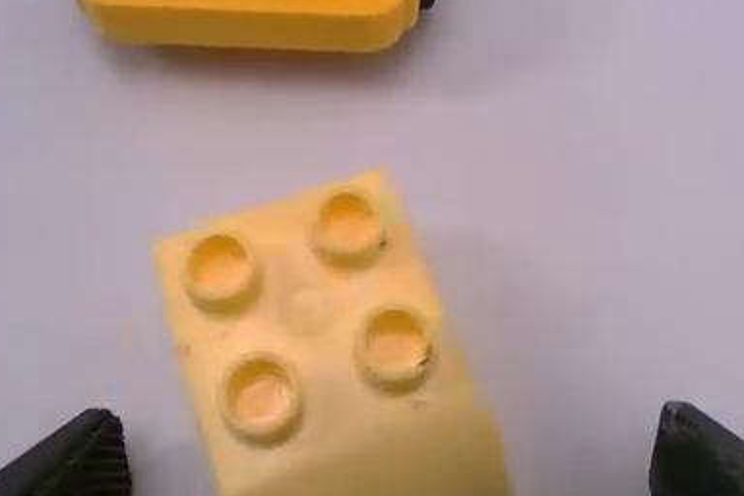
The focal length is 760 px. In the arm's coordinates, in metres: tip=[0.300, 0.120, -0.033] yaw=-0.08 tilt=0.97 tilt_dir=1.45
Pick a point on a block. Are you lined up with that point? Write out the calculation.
Block: pixel (307, 314)
Where the gripper would land if lowered straight down: (387, 450)
Gap right in the image: about -0.010 m
Gap up in the image: about 0.013 m
Image right, in the arm's axes = (cos(yaw), sin(yaw)) = (cos(-0.08), sin(-0.08)) = (0.997, -0.080)
Image up, in the arm's axes = (-sin(yaw), cos(yaw)) = (0.080, 0.997)
Move = gap right * image right + gap up * image up = -0.010 * (0.997, -0.080) + 0.013 * (0.080, 0.997) = (-0.009, 0.014) m
Target = tip + move = (0.300, 0.120) + (-0.009, 0.014) = (0.291, 0.134) m
Length of the move = sqrt((-0.009)^2 + 0.014^2) = 0.017 m
Lined up (within 0.02 m)? 0.017 < 0.02, so yes
